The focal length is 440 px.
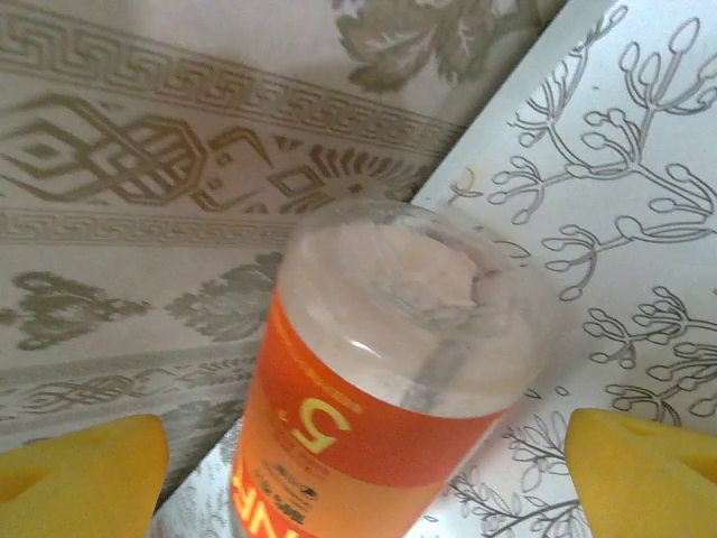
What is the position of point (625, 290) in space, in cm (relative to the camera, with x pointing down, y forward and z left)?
(0.5, 9.5, -5.8)

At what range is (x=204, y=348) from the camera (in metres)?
0.212

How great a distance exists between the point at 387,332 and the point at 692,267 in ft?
0.206

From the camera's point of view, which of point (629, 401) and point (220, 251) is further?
point (220, 251)

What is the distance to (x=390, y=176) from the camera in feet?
0.520

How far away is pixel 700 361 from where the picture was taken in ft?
0.277

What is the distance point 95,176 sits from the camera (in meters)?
0.113

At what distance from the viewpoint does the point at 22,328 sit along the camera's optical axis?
15.0cm

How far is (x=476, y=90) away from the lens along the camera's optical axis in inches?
5.44

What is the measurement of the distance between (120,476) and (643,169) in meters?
0.118

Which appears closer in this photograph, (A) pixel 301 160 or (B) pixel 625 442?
(B) pixel 625 442

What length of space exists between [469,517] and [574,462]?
5.3 centimetres

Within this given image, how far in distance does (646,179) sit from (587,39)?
36 millimetres

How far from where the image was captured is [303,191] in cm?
14.9

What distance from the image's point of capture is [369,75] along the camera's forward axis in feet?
0.395

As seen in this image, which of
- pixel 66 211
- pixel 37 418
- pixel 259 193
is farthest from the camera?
pixel 37 418

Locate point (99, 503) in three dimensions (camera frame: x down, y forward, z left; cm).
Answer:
(3.9, 7.1, 4.3)

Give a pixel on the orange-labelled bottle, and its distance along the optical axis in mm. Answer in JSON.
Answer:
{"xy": [380, 382], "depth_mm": 72}
